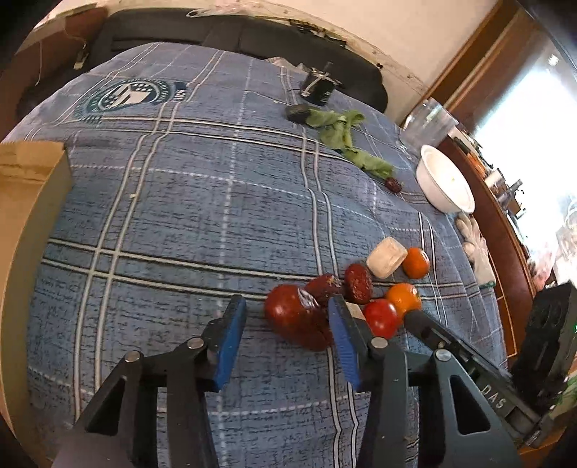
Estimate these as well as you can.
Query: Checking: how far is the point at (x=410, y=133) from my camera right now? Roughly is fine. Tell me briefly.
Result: The depth of the point at (x=410, y=133) is 39 centimeters.
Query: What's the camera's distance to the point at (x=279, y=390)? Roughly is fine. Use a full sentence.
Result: In camera coordinates, the point at (x=279, y=390) has a depth of 11 centimeters.
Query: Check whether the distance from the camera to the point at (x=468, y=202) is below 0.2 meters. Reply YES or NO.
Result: NO.
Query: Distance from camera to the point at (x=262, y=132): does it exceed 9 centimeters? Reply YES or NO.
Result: YES.
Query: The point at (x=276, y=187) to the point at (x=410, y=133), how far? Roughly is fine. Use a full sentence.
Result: The segment joining the point at (x=276, y=187) and the point at (x=410, y=133) has a length of 39 centimeters.
